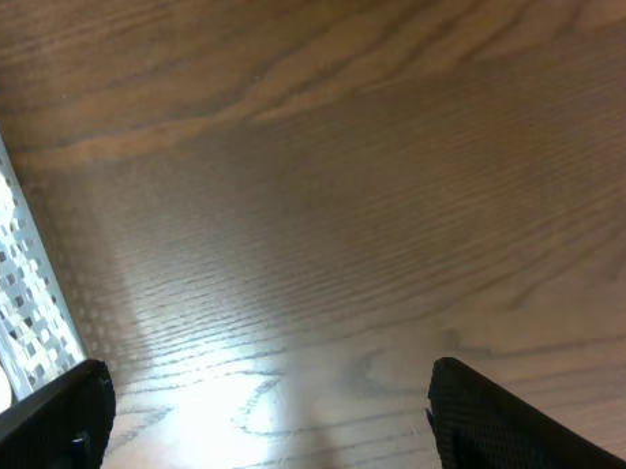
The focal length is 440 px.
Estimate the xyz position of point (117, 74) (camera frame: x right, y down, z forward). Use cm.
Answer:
(-12.5, -10.3, 27.0)

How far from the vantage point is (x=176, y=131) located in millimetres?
282

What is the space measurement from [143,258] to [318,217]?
12.4 cm

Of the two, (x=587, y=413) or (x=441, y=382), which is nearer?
(x=441, y=382)

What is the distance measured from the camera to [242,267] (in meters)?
0.31

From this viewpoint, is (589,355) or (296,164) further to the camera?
(589,355)

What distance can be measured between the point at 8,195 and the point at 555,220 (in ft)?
1.22

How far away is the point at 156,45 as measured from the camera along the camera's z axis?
10.63 inches

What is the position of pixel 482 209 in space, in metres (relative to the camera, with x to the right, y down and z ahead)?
(0.117, -0.018, 0.325)

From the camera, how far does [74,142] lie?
0.27 m

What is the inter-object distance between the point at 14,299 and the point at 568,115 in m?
0.37

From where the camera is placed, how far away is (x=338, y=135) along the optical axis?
299 mm

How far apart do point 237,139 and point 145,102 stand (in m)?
0.06

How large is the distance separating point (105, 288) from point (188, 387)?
0.10 metres

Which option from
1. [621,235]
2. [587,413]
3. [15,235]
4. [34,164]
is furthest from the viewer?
[587,413]

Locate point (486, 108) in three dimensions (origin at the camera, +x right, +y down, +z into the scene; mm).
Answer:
(115, -85, 311)

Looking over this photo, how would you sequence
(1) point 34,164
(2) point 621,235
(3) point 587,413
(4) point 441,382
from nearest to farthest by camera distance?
1. (4) point 441,382
2. (1) point 34,164
3. (2) point 621,235
4. (3) point 587,413

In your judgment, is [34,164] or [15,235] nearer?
[15,235]

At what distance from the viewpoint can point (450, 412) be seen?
0.09m

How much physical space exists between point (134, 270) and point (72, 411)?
239 millimetres

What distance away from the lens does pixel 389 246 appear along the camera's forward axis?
1.051ft

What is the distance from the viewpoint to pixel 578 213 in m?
0.34

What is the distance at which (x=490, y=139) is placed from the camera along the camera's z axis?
1.035 ft
